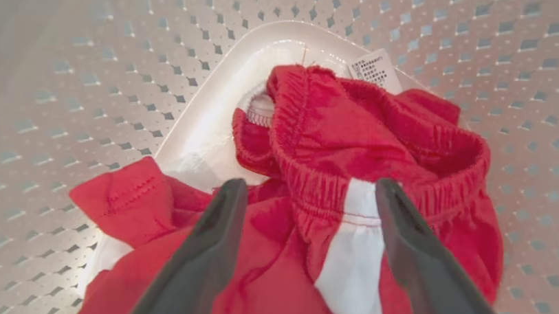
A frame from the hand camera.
the point at (10,264) depth ... 0.174 m
the point at (541,73) or the point at (145,145) farther away ... The point at (145,145)
range to the point at (177,167) ... 0.227 m
viewer distance to the point at (338,25) ... 0.199 m
